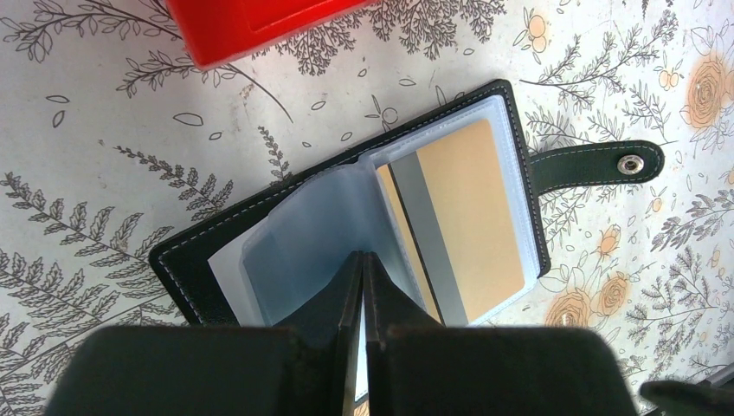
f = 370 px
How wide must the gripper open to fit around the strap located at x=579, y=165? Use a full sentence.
The breadth of the strap located at x=579, y=165 is about 2cm.

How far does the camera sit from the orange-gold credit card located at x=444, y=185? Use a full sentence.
The orange-gold credit card located at x=444, y=185 appears at a camera distance of 15cm.

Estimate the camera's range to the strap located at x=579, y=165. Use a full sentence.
The strap located at x=579, y=165 sits 18cm from the camera.

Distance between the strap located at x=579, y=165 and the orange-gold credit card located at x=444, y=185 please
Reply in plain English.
Straight-line distance, the strap located at x=579, y=165 to the orange-gold credit card located at x=444, y=185: 8cm.

